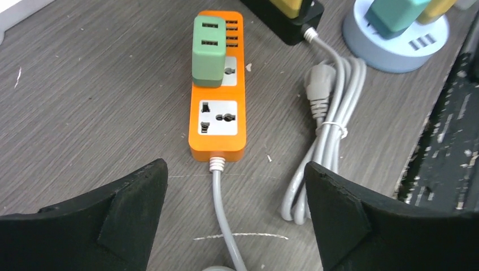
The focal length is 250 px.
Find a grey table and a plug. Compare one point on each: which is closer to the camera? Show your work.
Grey table: at (85, 84), depth ~ 25.1 cm
Plug: at (208, 53), depth ~ 18.2 cm
Depths: 18.2 < 25.1
Closer to the camera: plug
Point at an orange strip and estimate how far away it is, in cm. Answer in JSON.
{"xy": [217, 145], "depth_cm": 20.3}
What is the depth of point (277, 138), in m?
0.242
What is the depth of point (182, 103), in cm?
25.0
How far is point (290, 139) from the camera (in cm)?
24.3
